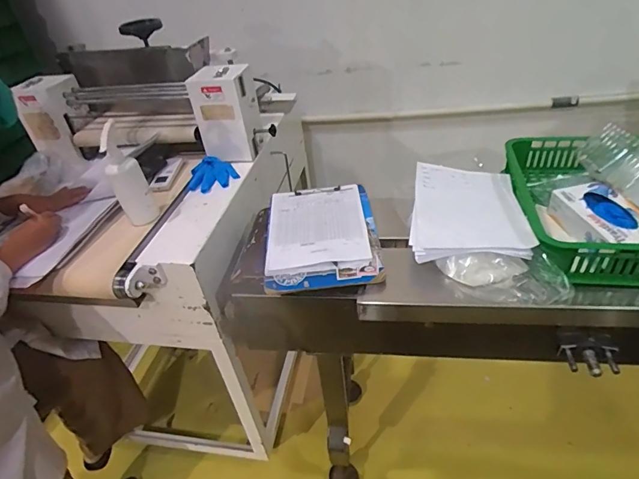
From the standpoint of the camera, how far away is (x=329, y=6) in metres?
1.469

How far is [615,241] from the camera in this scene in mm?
708

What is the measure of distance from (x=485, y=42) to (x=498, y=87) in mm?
168

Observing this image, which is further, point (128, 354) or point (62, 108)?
point (128, 354)

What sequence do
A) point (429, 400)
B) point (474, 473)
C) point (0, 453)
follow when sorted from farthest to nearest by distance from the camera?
point (429, 400), point (474, 473), point (0, 453)

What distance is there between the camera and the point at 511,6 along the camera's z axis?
1458mm

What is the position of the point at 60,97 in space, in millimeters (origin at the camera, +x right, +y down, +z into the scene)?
(-675, -371, 1096)

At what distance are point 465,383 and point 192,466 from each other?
1023 millimetres

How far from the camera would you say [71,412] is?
1.153 meters

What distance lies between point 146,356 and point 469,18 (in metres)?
1.797

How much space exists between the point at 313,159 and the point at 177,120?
25.90 inches

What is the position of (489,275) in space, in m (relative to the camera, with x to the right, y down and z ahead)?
(0.311, 0.067, 0.771)

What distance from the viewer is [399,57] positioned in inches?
61.65

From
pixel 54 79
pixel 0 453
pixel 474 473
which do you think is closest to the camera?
pixel 0 453

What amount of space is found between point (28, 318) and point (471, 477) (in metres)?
1.379

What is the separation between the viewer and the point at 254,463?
1415 millimetres

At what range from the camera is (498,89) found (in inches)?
61.90

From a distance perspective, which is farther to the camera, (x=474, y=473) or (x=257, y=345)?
(x=474, y=473)

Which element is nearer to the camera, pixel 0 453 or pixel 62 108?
pixel 0 453

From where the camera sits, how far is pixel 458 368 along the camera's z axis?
1.620 metres

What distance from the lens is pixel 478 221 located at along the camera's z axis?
33.95 inches

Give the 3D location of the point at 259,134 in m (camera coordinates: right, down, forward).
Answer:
(-0.164, -0.287, 1.150)

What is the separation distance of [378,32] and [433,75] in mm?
257
